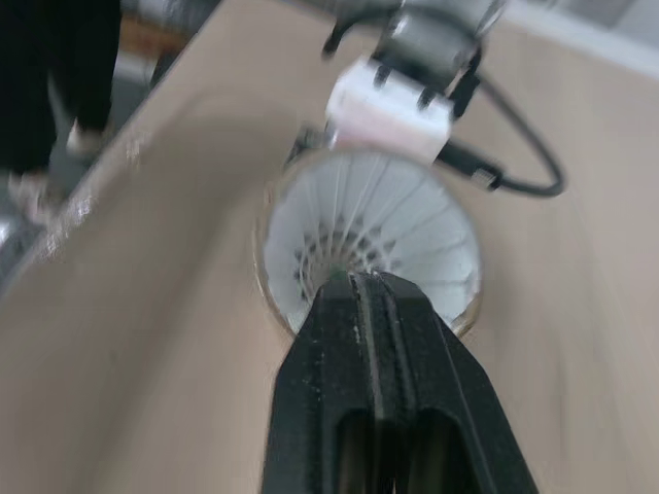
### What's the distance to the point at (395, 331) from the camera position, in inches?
The camera is 2.6 inches from the point at (395, 331).

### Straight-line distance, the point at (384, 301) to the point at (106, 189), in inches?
roughly 10.8 inches

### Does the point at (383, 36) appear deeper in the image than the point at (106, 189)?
no

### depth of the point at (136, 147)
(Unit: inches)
Estimated at 12.1 inches.

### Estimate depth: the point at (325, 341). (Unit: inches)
It's roughly 2.5 inches from the lens.

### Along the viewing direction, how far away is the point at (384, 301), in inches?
Estimated at 2.8 inches.

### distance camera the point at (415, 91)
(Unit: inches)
It's 7.3 inches away.

